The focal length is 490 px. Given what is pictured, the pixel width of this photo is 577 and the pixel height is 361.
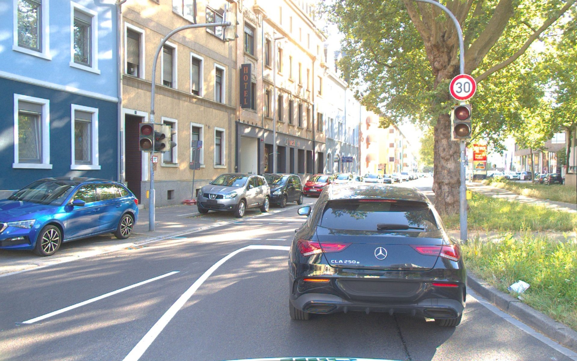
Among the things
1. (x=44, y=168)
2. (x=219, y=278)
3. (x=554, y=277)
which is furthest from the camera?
(x=44, y=168)

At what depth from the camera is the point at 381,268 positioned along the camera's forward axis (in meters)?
4.25

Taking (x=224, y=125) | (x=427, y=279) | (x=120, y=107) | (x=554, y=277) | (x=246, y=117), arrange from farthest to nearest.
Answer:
1. (x=246, y=117)
2. (x=224, y=125)
3. (x=120, y=107)
4. (x=554, y=277)
5. (x=427, y=279)

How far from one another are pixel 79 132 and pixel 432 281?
17617mm

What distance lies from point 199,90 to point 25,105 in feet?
35.8

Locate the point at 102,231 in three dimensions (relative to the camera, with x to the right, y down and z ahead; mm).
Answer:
(-4626, 1238, 11740)

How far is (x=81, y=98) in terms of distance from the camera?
16.9m

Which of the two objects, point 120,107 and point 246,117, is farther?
point 246,117

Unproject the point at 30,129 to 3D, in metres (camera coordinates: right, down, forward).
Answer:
(-8.56, -1.50, 15.82)

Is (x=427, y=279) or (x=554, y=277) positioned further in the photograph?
(x=554, y=277)

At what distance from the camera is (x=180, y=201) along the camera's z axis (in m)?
22.9

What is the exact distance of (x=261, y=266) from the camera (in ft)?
27.4

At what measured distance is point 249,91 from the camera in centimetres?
2896

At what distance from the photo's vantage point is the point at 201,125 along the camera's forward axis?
24.9 meters

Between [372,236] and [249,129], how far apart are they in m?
26.2

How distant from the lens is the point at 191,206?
73.0 ft

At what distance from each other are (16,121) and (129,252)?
6675mm

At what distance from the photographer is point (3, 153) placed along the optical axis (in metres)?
14.0

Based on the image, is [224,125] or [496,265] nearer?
[496,265]

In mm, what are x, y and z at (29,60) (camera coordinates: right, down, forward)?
(-8085, -3427, 14899)

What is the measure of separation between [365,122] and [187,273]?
67.0 metres

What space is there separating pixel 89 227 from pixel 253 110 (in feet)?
67.5

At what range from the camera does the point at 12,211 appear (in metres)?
9.82
